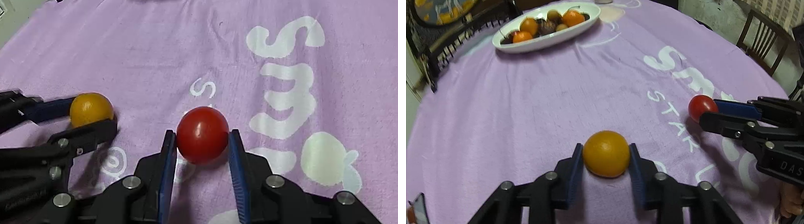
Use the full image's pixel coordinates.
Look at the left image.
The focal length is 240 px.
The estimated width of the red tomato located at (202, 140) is 3 centimeters.
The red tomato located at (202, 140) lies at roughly 12 centimeters from the camera.
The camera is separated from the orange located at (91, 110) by 16 centimeters.
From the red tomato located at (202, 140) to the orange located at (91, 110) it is 9 centimeters.
